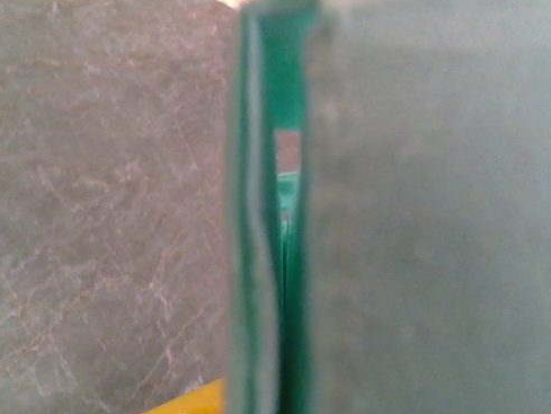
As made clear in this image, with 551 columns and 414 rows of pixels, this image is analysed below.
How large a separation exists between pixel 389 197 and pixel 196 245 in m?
0.28

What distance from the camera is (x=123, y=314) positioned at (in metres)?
0.27

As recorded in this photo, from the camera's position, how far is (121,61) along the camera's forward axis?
34.9cm

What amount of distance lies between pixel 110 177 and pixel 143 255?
0.187 feet

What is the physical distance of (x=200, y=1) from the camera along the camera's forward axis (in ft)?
1.60

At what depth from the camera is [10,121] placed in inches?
10.03

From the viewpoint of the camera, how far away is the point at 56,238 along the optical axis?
9.96 inches

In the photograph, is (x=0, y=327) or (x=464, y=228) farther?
(x=0, y=327)

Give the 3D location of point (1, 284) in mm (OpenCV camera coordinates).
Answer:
(-136, 39, 220)

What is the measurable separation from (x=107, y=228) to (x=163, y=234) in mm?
47

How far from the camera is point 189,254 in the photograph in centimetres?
33.7

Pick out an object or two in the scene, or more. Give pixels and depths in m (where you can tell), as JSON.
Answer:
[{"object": "paper box", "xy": [468, 255]}, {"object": "bench", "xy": [63, 164], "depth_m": 0.274}]

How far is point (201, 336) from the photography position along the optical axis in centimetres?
31.6

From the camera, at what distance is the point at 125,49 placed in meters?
0.36

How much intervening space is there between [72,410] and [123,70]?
9.59 inches

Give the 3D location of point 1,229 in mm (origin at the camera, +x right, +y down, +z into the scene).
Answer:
(-142, 12, 229)

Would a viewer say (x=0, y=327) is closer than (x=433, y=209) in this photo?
No

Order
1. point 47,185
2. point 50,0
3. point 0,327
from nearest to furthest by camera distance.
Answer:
point 0,327, point 47,185, point 50,0
